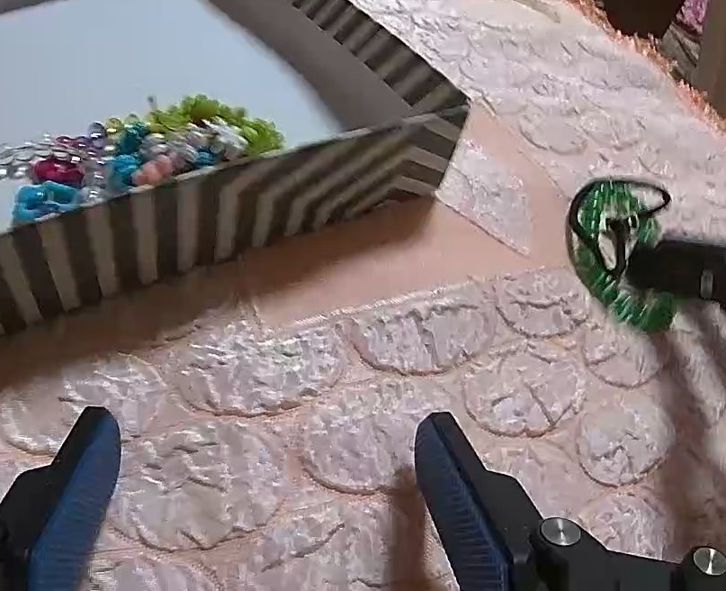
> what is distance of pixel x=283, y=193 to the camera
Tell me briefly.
Estimated at 14 cm.
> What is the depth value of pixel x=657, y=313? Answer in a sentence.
The camera is 18 cm from pixel x=657, y=313.
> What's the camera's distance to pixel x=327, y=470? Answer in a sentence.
Pixel x=327, y=470 sits about 12 cm away.
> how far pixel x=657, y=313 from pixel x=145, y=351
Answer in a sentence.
It comes to 17 cm.
